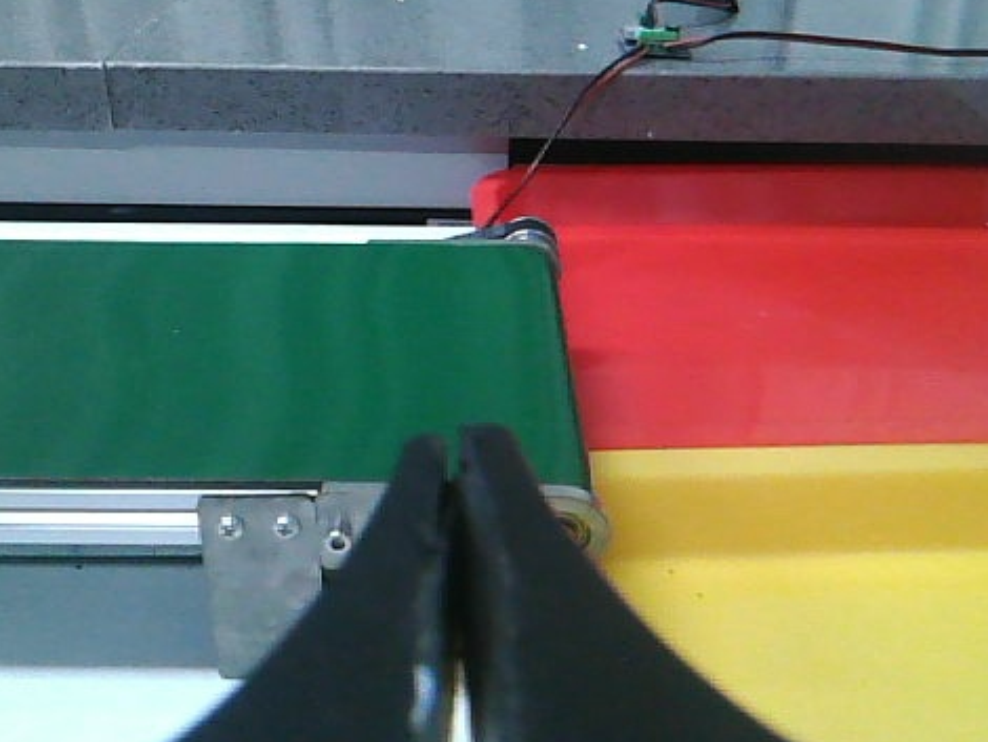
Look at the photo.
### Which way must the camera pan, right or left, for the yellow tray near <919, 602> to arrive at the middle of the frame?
right

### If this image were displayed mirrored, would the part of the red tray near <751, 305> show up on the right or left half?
left

